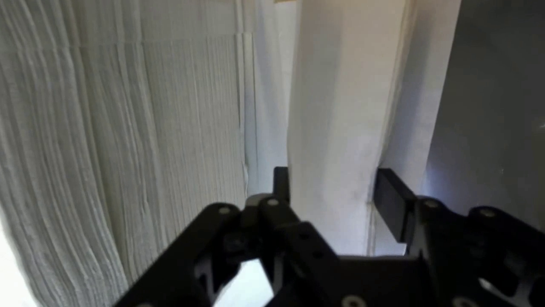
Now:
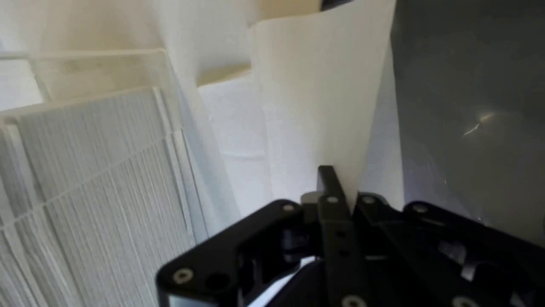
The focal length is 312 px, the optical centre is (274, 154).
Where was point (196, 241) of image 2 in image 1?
[245, 141]
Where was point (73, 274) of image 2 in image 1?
[155, 114]
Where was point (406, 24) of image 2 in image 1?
out of view
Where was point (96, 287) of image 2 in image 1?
[168, 134]
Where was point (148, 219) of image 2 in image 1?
[212, 102]
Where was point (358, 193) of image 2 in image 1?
on the gripper
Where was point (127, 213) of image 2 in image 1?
[197, 88]
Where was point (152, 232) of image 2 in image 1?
[213, 114]
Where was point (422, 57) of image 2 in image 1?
out of view
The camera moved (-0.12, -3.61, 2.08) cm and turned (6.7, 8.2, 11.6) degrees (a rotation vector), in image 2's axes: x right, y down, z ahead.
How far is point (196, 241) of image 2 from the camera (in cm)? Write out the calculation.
Same point in image 1: (245, 141)
Lens distortion: small
With the camera's turn undone = (245, 141) rotated by (-6.7, -8.2, -11.6) degrees = (201, 188)
Shift in y = 188 - 241 = -53 px
Pixels from centre = 188 - 154 = 34 px
Depth = (focal length * move down - pixels from centre * move ahead) / shift = (312 * (-3.61) - 34 * 2.08) / (-53) = (-1126.32 - 70.72) / (-53) = -1197.04 / (-53) = 22.6 cm
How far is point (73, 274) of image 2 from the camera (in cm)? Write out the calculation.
Same point in image 1: (155, 114)
Lens distortion: small
With the camera's turn undone = (155, 114) rotated by (-6.7, -8.2, -11.6) degrees = (99, 180)
Shift in y = 180 - 274 = -94 px
Pixels from centre = 180 - 154 = 26 px
Depth = (focal length * move down - pixels from centre * move ahead) / shift = (312 * (-3.61) - 26 * 2.08) / (-94) = (-1126.32 - 54.08) / (-94) = -1180.4 / (-94) = 12.6 cm
